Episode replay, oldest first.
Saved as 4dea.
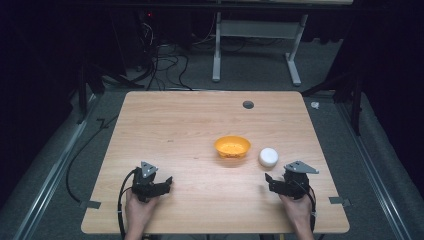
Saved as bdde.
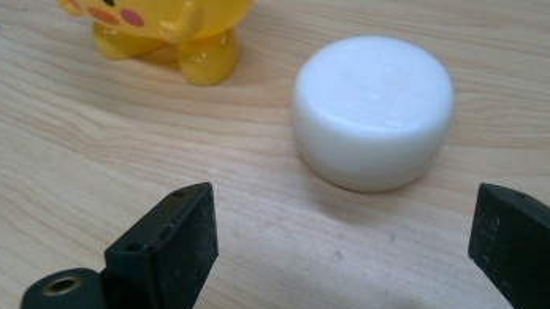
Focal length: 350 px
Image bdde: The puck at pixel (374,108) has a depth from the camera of 12.6 centimeters.
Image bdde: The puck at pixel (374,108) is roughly 5.9 centimeters across.
